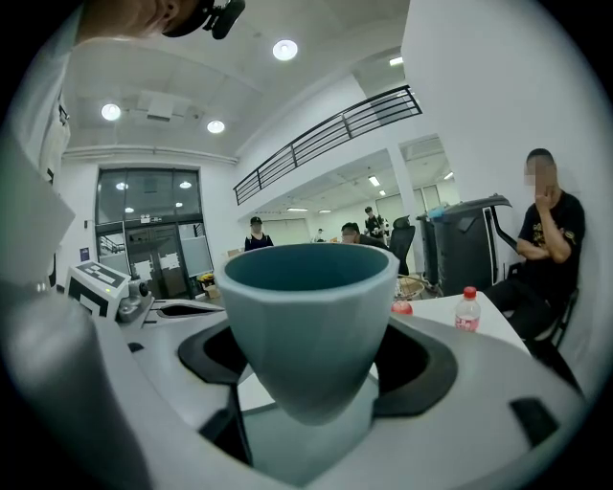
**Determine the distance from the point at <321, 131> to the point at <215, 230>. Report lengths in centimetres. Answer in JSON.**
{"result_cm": 465}

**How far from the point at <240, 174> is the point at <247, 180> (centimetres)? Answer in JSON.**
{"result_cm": 65}

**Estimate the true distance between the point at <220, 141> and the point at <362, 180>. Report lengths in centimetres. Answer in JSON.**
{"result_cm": 540}

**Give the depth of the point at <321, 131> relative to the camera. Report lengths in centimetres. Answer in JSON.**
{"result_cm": 298}

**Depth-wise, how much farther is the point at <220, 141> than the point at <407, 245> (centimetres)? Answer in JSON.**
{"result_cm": 277}

